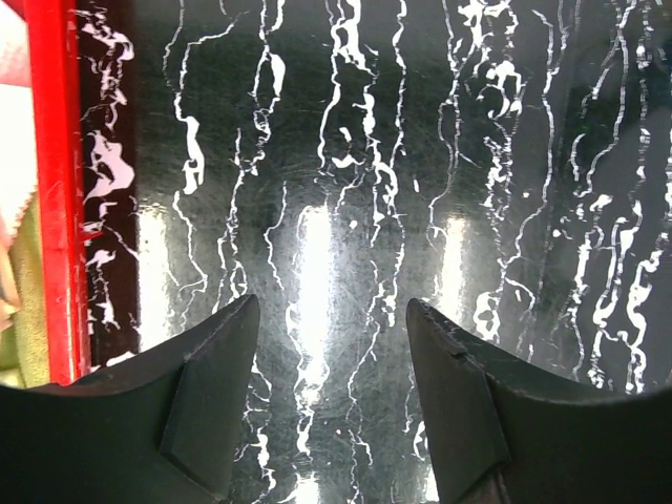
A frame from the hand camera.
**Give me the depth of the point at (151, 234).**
11.2 inches

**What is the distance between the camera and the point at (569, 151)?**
13.9 inches

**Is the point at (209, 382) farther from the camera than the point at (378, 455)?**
no

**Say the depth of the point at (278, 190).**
11.8 inches

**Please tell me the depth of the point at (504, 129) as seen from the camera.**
13.2 inches

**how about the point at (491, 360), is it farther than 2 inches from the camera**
yes

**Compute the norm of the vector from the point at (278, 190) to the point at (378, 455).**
9.6 inches

